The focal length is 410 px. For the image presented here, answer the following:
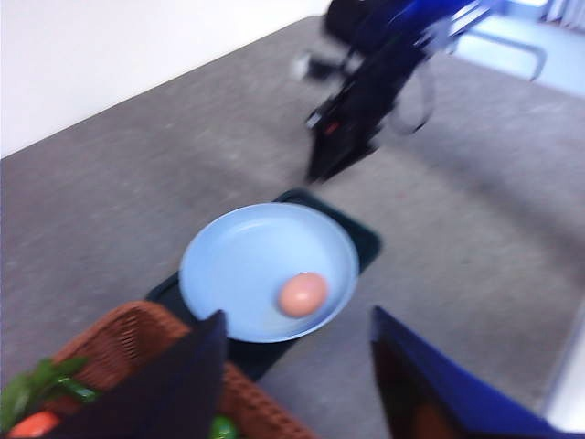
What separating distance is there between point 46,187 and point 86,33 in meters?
0.266

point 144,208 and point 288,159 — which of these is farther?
point 288,159

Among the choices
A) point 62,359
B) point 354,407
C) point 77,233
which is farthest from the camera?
point 77,233

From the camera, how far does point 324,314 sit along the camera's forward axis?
0.456m

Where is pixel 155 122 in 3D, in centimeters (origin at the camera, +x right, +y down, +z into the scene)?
(-26.9, -17.5, 75.4)

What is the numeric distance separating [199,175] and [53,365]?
35.5 cm

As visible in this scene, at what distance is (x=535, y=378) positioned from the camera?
0.425 m

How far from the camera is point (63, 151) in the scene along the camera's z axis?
0.694 meters

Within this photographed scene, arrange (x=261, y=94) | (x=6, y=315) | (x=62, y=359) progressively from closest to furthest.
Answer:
(x=62, y=359)
(x=6, y=315)
(x=261, y=94)

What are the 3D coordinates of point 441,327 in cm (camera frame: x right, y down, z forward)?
(15.3, 12.1, 46.3)

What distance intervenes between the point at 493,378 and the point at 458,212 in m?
0.242

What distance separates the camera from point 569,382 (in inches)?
16.57

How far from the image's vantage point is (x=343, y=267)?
505 mm

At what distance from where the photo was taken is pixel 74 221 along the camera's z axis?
1.897 feet

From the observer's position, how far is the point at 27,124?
685mm

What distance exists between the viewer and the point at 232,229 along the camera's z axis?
548 millimetres

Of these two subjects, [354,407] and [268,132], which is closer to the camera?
[354,407]

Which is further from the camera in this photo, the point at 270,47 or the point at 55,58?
the point at 270,47

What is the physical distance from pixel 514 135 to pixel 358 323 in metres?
0.482

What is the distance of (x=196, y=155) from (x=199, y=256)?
9.24 inches

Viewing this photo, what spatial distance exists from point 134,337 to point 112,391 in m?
0.368

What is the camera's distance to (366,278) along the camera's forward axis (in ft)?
1.677

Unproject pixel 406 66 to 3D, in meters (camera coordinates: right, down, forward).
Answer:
(0.117, -0.175, 0.479)
